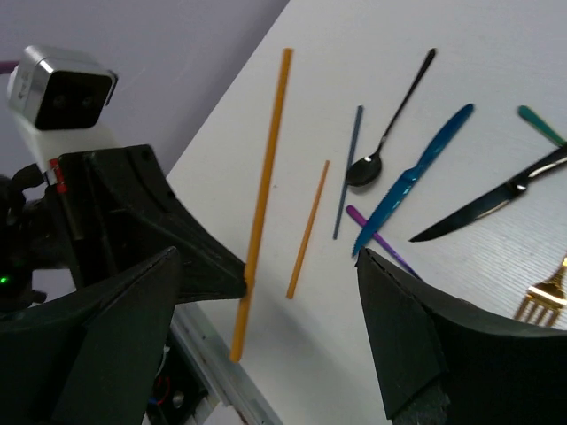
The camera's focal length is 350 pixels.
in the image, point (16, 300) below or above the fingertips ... Below.
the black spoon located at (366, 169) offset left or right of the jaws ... Right: 10.4 cm.
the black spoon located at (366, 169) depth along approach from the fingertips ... 22.8 cm.
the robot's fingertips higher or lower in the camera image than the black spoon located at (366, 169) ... Lower.
